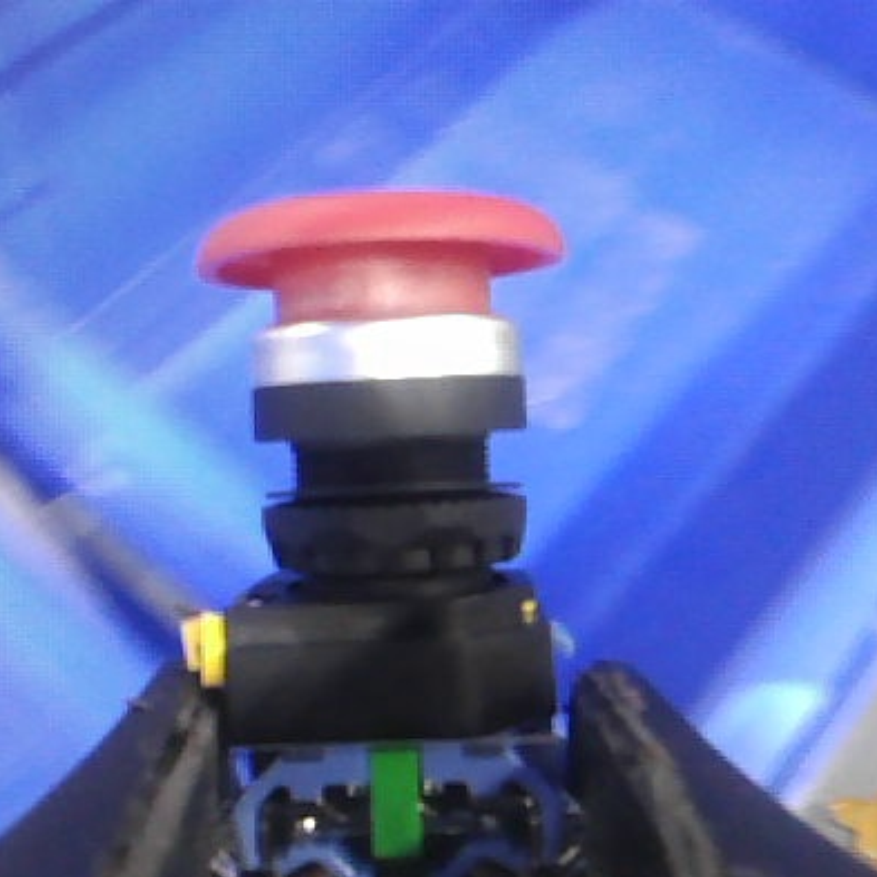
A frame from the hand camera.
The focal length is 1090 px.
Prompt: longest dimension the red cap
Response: 3.7 cm

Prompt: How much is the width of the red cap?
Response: 1.2 cm

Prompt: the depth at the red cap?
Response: 10.6 cm

